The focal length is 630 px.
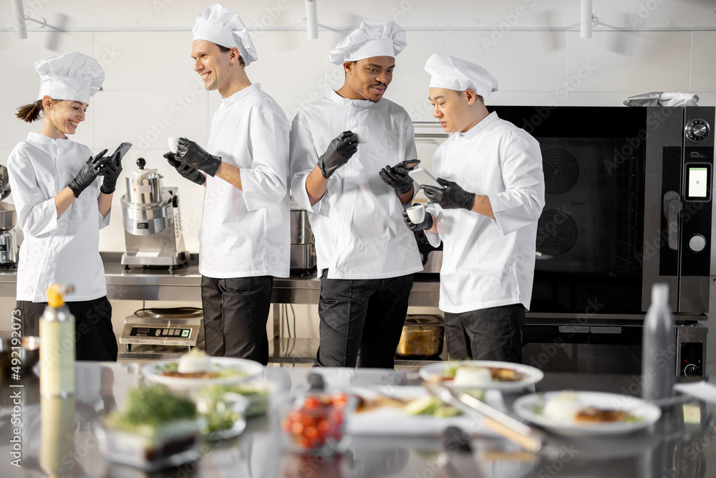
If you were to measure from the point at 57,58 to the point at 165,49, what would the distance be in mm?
1118

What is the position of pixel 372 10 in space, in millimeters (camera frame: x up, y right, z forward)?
(1159, 74, 3186)

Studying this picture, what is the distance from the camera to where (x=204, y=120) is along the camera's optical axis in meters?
3.30

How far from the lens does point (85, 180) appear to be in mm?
2109

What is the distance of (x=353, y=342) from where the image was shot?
2113 millimetres

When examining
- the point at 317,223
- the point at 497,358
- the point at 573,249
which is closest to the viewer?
the point at 497,358

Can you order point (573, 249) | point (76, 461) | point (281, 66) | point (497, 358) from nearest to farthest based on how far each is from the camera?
point (76, 461) < point (497, 358) < point (573, 249) < point (281, 66)

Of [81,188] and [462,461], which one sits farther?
[81,188]

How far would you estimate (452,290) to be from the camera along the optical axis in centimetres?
194

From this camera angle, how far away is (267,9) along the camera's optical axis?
321 centimetres

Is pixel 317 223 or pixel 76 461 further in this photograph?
pixel 317 223

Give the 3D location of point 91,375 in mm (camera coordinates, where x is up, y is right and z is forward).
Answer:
(-288, -564, 1329)

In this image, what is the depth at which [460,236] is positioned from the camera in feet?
6.43

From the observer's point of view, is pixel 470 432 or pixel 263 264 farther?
pixel 263 264

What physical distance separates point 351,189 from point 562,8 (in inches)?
68.3

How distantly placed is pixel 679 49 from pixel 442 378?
2664mm

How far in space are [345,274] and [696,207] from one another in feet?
4.97

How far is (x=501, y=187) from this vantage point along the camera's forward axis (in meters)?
1.95

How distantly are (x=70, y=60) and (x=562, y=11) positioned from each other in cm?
229

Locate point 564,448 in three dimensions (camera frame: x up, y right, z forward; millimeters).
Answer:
(-318, 313, 951)

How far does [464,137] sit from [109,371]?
1268mm

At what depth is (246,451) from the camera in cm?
95

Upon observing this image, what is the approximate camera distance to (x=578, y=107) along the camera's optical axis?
257 centimetres
